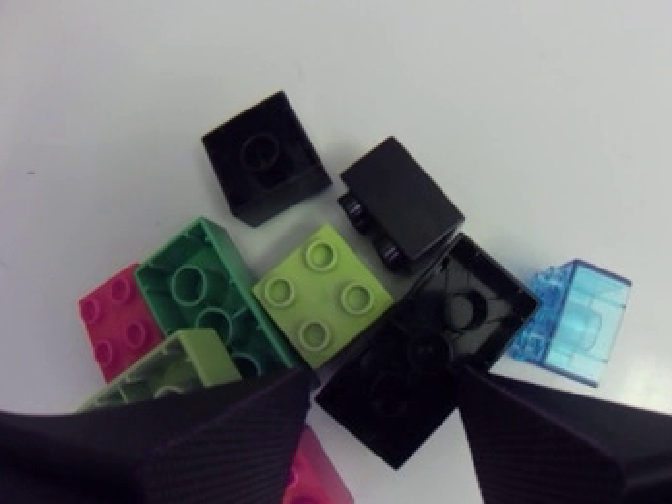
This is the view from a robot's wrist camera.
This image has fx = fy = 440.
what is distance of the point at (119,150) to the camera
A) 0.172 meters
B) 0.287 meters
A
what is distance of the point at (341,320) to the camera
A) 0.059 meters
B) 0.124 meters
B
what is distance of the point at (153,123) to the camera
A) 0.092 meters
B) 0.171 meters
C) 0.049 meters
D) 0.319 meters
B
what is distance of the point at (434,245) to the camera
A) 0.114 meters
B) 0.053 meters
A
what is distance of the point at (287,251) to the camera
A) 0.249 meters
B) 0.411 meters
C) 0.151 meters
C
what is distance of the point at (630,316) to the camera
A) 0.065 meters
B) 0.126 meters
B
